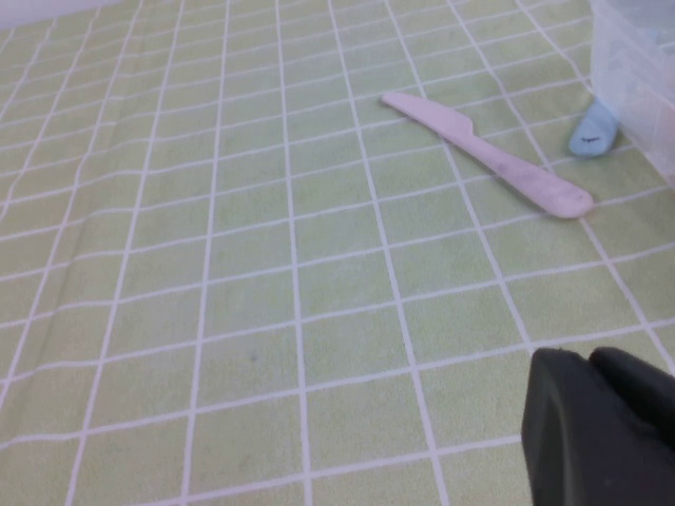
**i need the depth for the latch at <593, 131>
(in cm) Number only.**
38.0

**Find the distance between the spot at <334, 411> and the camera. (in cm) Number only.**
28.3

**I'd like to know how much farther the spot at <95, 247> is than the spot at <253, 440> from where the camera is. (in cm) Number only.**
12.6

